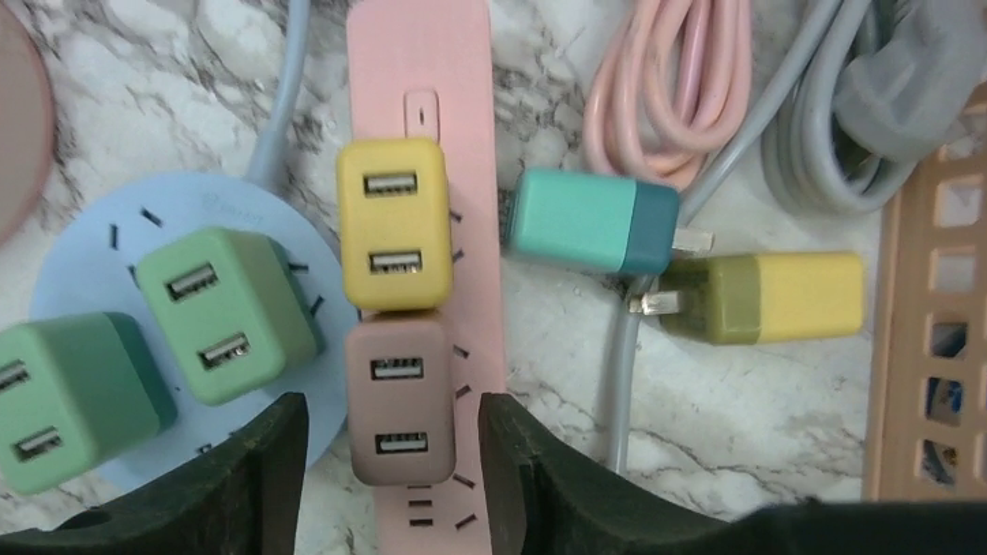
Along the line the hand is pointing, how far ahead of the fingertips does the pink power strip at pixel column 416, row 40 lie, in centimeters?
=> 10 cm
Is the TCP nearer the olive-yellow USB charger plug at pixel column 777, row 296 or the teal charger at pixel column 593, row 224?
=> The teal charger
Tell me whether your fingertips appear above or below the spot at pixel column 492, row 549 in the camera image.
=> Above
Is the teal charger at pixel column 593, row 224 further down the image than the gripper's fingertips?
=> No
